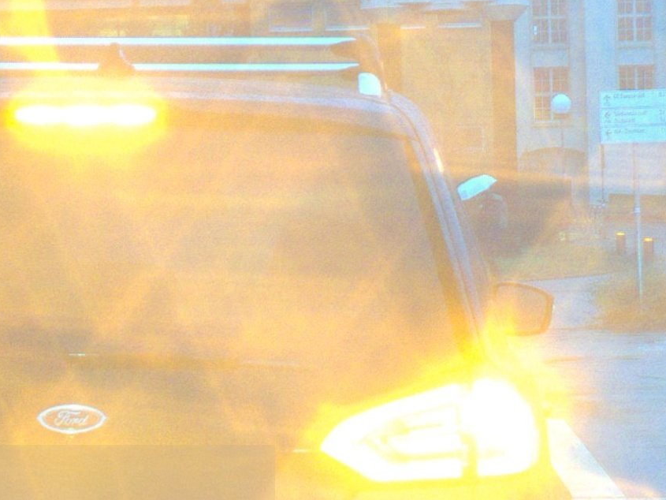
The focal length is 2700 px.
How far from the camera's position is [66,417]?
4760 mm

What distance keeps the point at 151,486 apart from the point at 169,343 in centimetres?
25

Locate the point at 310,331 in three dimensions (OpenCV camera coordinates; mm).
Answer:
(-39, 143, 4779)

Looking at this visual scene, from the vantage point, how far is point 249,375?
4801 mm

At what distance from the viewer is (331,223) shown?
4.79 metres

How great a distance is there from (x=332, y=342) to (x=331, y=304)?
2.8 inches

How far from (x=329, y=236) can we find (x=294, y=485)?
0.44 m

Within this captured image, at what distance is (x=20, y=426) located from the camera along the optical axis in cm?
477

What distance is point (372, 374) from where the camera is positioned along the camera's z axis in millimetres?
4779

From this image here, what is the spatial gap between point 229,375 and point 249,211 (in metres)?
0.29

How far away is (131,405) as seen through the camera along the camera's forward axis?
4.73 m

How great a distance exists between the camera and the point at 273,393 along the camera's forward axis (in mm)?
4786

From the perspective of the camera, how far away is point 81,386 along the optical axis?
475 centimetres

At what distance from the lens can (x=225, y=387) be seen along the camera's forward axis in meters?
4.79

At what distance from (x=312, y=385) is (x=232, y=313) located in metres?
0.19

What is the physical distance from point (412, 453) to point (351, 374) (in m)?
0.18

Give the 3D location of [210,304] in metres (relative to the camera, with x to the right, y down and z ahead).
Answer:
(-0.22, 0.10, 4.76)

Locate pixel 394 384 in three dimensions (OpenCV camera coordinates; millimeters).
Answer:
(108, 234, 4755)
